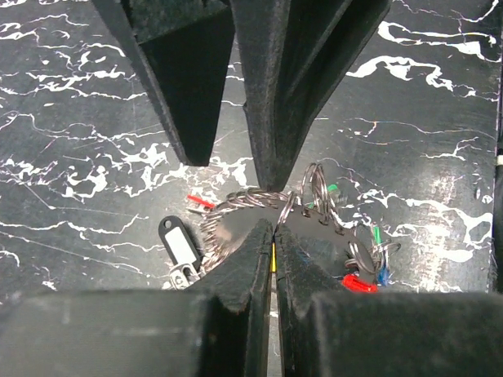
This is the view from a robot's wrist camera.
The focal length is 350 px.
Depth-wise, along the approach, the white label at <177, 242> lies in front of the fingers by 6.0 cm.
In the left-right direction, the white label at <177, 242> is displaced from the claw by 7.7 cm to the left.
